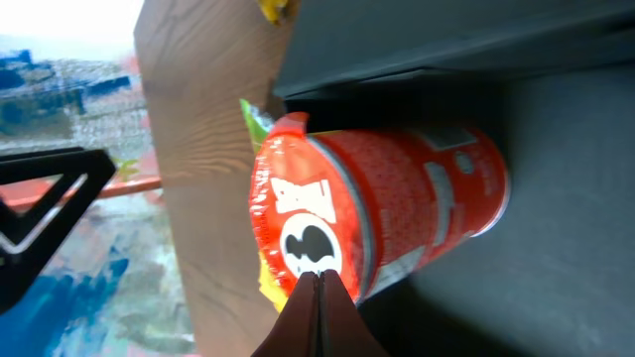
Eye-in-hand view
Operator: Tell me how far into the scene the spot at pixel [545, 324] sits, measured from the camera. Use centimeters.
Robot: 15.1cm
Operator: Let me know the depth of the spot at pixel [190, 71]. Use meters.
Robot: 0.477m
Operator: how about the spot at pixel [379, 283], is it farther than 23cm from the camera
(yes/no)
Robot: no
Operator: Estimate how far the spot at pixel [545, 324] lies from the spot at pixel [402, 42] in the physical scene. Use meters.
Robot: 0.149m
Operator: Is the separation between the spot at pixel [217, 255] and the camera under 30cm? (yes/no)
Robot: no
